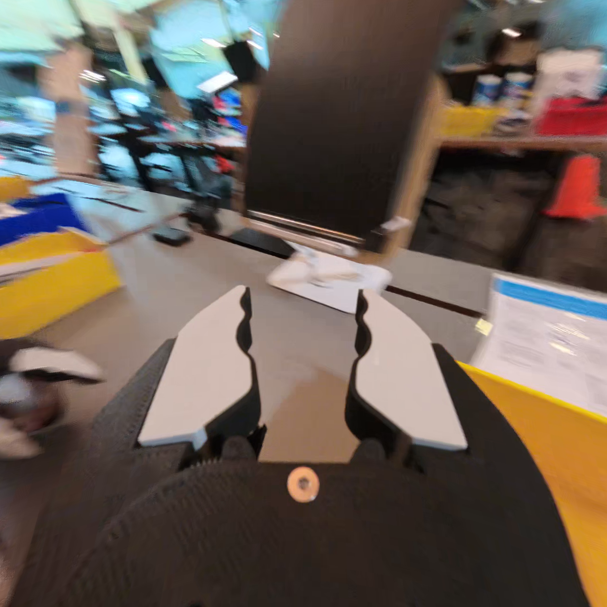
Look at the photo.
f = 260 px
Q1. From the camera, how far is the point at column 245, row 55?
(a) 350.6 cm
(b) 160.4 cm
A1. (b)

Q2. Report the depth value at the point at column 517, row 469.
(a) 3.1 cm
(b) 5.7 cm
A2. (b)

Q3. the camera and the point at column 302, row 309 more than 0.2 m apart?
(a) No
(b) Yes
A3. (b)

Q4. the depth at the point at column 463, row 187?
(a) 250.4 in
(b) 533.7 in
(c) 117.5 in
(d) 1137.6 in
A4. (c)

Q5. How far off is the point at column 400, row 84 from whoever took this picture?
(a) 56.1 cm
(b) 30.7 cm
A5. (b)

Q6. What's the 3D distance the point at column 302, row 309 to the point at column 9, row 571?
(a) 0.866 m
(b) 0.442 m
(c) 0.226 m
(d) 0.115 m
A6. (b)

